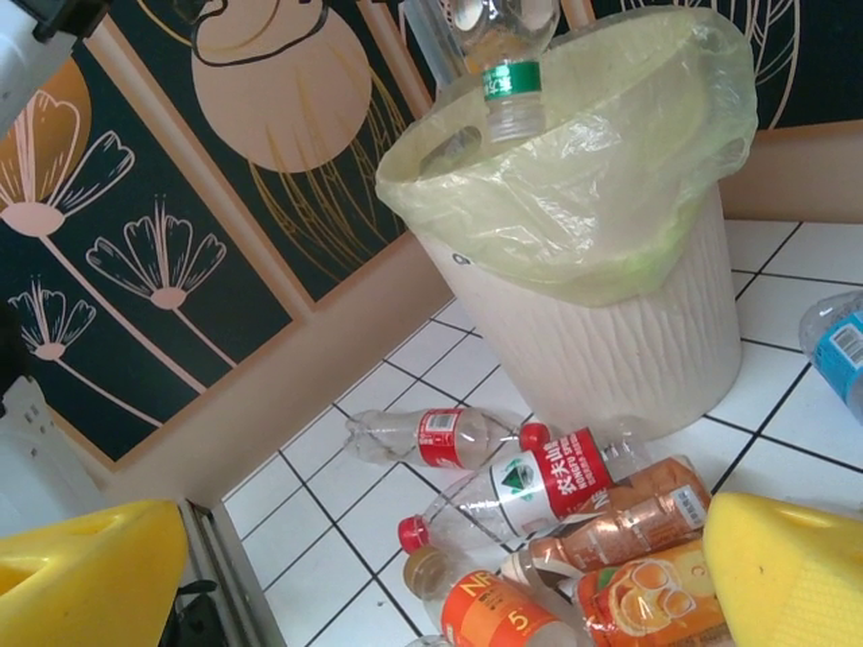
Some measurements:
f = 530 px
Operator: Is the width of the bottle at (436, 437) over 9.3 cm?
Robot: no
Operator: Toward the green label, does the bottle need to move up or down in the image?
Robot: up
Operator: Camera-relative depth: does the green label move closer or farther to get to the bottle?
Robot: farther
